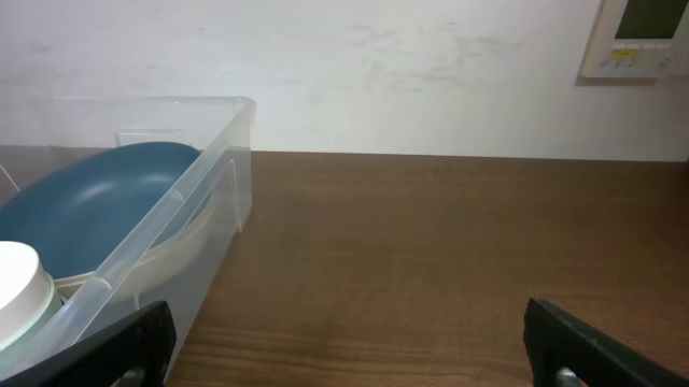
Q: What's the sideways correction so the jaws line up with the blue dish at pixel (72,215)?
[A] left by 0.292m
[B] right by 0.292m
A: [A]
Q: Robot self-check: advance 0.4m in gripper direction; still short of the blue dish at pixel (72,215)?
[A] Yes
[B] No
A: [B]
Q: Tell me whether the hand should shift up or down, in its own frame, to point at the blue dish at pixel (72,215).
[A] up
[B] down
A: [B]
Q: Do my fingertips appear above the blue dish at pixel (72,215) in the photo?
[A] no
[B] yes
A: [A]
